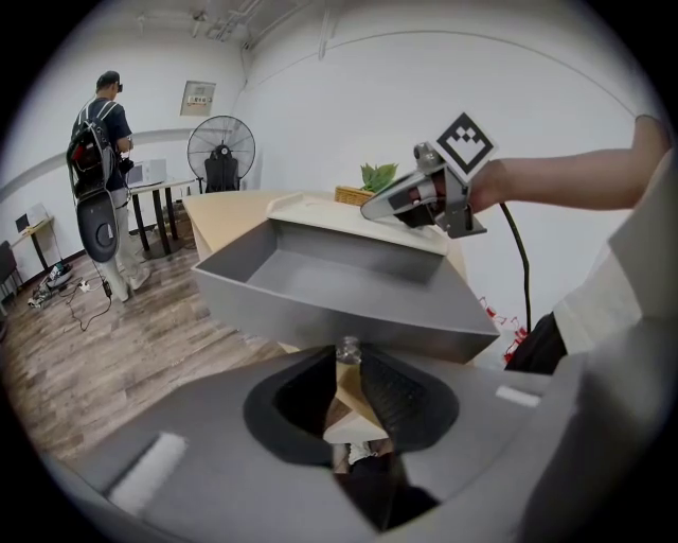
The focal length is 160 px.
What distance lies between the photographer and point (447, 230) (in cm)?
20.0

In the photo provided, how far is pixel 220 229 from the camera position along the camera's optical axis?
28.2 cm

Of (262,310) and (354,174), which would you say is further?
(354,174)

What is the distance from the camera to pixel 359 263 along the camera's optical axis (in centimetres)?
22.1

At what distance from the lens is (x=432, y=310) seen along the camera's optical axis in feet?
0.577

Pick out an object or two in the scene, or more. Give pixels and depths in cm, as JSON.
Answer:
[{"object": "small knob", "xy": [349, 347], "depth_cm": 10.6}]

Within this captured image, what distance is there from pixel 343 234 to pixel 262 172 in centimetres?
216.0

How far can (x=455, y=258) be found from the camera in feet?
1.368

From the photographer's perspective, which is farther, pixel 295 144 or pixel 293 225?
pixel 295 144

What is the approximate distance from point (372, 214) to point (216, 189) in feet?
8.454

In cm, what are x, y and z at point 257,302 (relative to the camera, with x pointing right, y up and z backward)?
(-6.0, -2.3, -10.5)

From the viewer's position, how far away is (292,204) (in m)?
0.232

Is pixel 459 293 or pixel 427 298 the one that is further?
pixel 427 298

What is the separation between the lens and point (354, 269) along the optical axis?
0.219 metres

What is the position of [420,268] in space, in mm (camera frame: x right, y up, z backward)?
(109, 2, -210)

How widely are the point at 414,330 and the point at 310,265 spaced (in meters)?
0.150

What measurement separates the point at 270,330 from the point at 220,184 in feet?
8.370

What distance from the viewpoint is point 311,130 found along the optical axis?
1.109 meters
